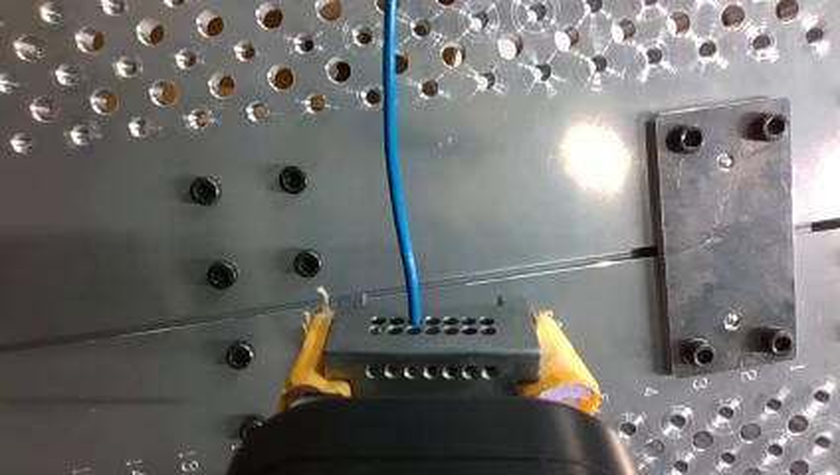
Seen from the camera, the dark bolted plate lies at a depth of 22.1 cm.
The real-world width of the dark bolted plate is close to 5.1 cm.
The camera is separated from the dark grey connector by 11.3 cm.
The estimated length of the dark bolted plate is 10.0 cm.
